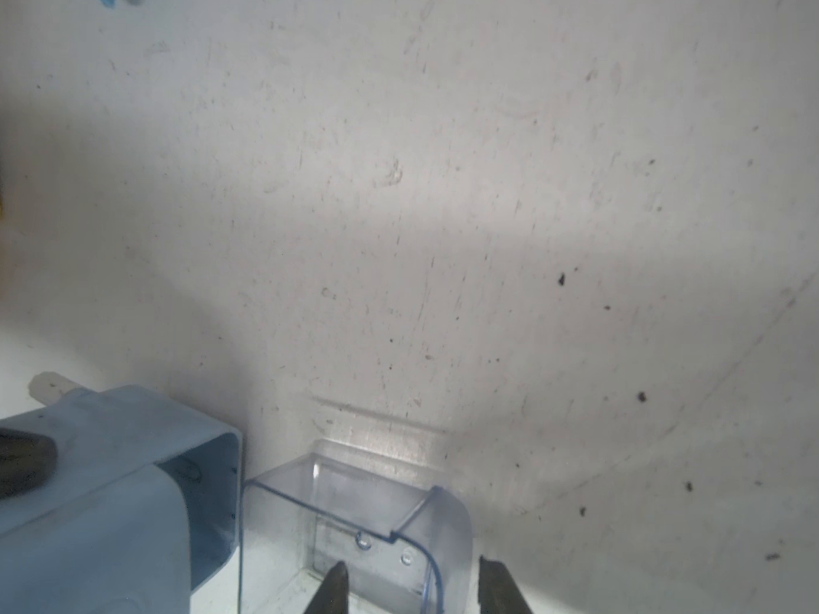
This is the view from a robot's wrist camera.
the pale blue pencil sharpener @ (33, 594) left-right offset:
Left by 8 cm.
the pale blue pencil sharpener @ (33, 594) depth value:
8 cm.
